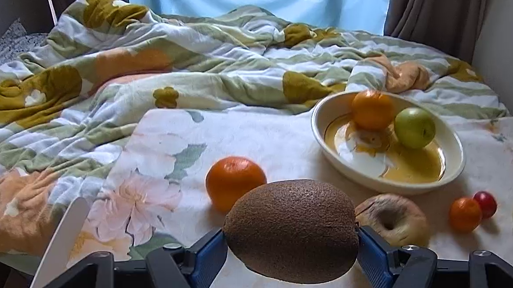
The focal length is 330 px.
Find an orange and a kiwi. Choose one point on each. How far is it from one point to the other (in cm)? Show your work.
Orange: pixel (231, 176), depth ≈ 29.3 cm
Kiwi: pixel (292, 229), depth ≈ 12.2 cm
Difference in the image plane ≈ 5.6 cm
Depth difference = 29.3 - 12.2 = 17.1 cm
Straight-line distance = √(difference in the image plane² + depth difference²) = √(5.6² + 17.1²) = 18.0 cm
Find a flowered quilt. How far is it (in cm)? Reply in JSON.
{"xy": [33, 135], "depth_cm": 63.2}
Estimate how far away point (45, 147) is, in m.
0.619
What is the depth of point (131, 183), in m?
0.324
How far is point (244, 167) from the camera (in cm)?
30.1
